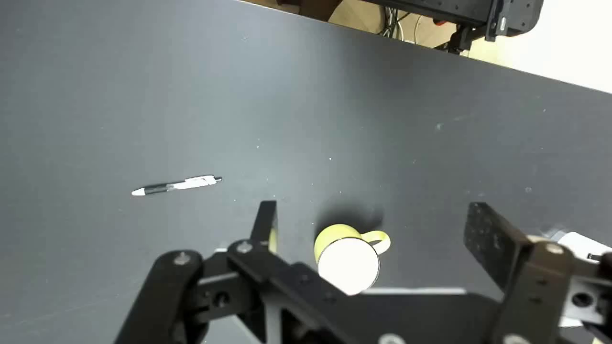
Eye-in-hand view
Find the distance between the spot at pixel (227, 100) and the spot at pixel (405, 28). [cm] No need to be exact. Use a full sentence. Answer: The distance separating the spot at pixel (227, 100) and the spot at pixel (405, 28) is roughly 93 centimetres.
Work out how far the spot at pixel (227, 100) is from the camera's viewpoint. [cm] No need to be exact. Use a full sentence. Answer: The scene depth at the spot at pixel (227, 100) is 56 centimetres.
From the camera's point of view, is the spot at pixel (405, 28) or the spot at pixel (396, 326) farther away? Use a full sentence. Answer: From the camera's viewpoint, the farther of the spot at pixel (396, 326) and the spot at pixel (405, 28) is the spot at pixel (405, 28).
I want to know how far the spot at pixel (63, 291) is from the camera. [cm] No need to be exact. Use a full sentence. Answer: The distance from the camera to the spot at pixel (63, 291) is 58 centimetres.
